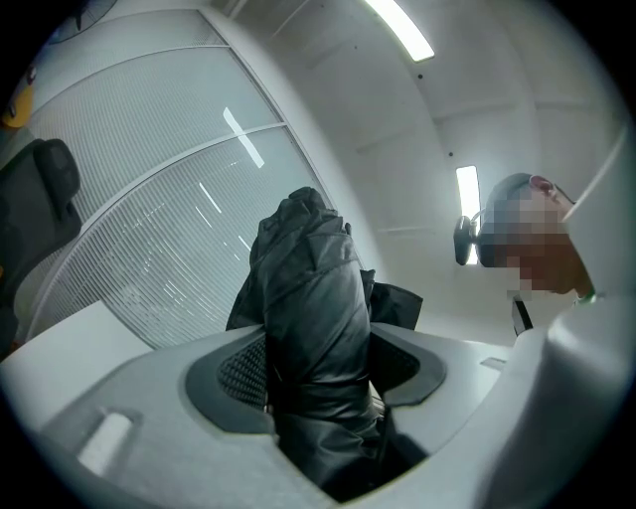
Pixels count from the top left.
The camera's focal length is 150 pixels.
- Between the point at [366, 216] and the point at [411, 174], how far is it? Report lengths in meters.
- ~0.86 metres
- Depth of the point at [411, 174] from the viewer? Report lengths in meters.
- ~1.69 metres
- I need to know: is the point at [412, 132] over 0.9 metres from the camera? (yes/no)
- yes
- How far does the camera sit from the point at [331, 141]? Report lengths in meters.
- ~1.47 metres
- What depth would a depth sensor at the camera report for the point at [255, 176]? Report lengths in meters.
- ~0.87 metres
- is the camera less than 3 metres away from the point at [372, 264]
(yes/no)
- yes
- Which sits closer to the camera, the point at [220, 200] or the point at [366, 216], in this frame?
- the point at [220, 200]
